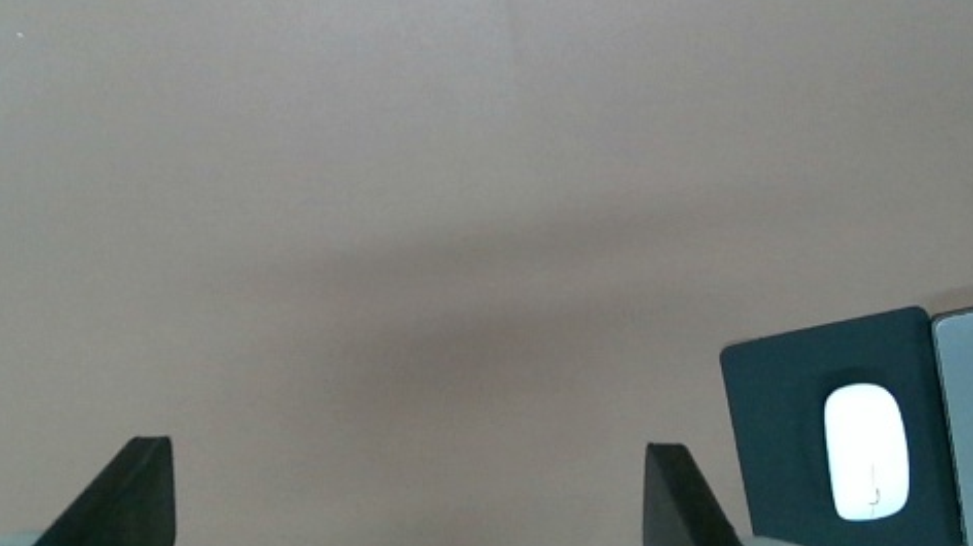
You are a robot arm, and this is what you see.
| the white mouse at (x=860, y=415) grasp width | 6.0 cm. |
| the white mouse at (x=860, y=415) length estimate | 11.1 cm. |
| camera depth of the white mouse at (x=860, y=415) | 61.6 cm. |
